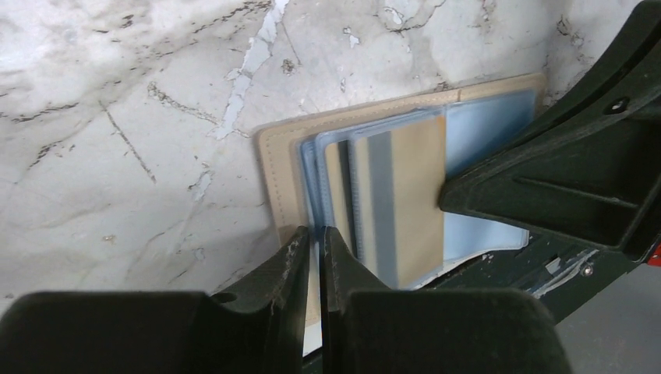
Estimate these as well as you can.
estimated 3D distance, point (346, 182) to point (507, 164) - 7 centimeters
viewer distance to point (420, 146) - 16 centimeters
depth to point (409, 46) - 15 centimeters
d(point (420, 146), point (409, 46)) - 5 centimeters
